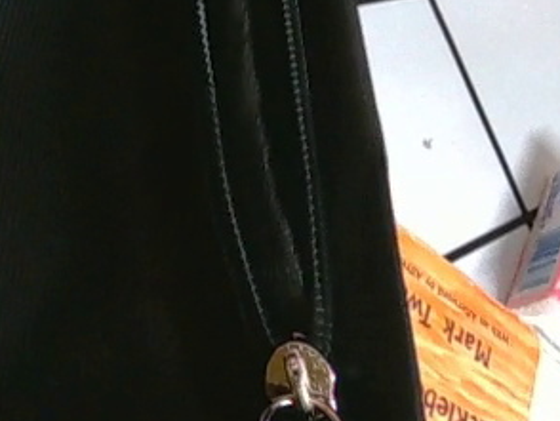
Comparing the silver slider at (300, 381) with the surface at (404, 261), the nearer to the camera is the silver slider at (300, 381).
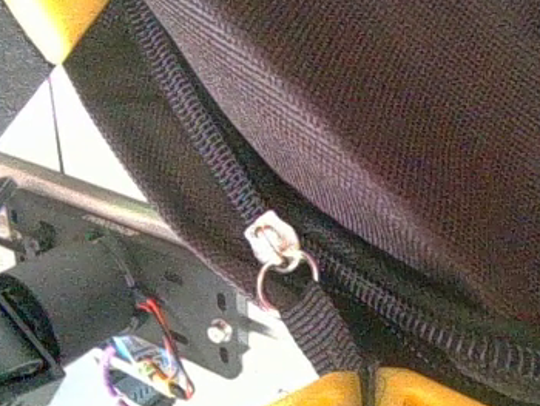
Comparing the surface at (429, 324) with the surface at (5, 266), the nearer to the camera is the surface at (429, 324).
